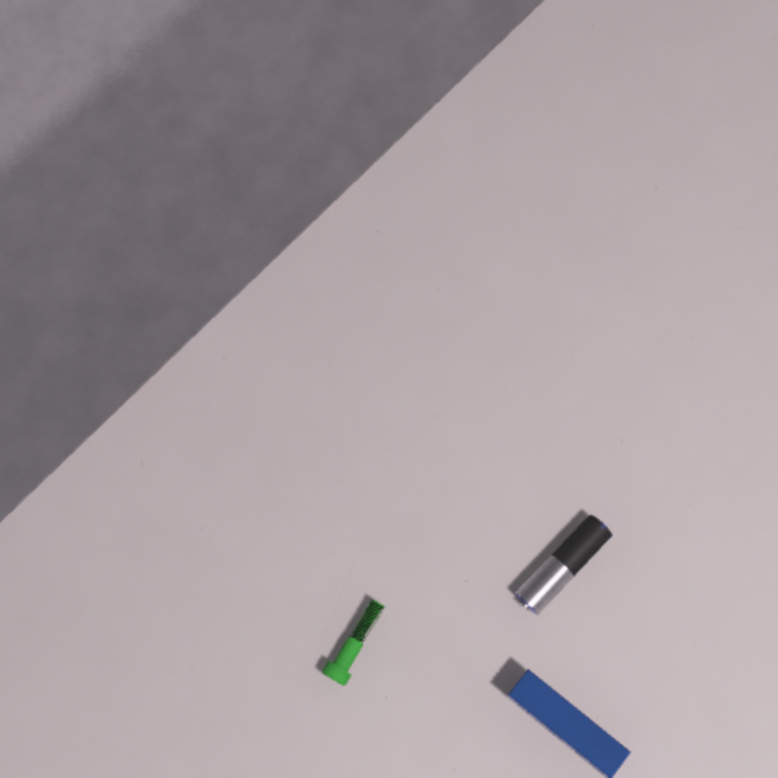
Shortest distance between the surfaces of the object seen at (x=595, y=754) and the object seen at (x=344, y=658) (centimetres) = 6.7
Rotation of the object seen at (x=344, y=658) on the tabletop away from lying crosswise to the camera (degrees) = 59
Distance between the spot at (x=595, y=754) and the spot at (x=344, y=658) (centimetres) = 11.7
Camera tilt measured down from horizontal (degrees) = 72
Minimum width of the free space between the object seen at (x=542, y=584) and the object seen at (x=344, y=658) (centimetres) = 5.9
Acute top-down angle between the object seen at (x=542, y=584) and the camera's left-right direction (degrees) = 45
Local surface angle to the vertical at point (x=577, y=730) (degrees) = 90
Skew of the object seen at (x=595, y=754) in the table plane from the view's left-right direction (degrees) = 40
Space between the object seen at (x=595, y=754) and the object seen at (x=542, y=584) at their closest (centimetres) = 2.5
